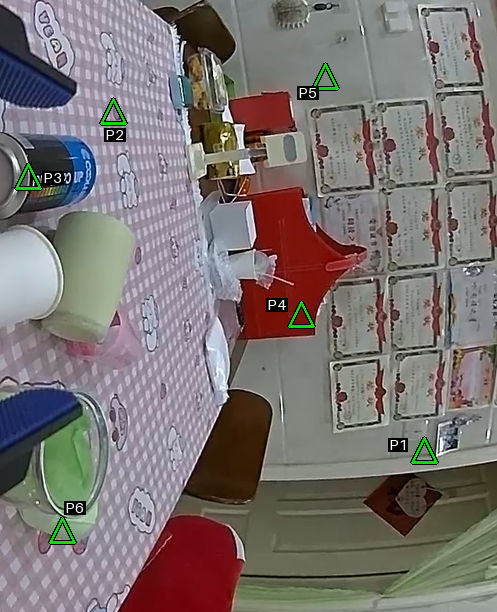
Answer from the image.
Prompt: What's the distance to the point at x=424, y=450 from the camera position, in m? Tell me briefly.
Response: Roughly 1.66 meters from the viewpoint.

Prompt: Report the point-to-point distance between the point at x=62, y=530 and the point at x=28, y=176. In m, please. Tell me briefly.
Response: approx 0.29 meters

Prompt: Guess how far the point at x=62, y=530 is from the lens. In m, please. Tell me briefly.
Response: Depth: 0.35 meters.

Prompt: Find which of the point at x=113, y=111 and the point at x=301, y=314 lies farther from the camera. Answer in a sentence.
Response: The point at x=301, y=314 is more distant.

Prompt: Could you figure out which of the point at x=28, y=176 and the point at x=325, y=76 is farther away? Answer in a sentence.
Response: It's the point at x=325, y=76.

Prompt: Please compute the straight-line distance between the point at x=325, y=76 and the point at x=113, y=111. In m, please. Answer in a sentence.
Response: I get 0.97 meters.

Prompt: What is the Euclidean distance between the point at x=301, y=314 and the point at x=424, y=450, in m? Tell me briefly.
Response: Roughly 0.82 meters.

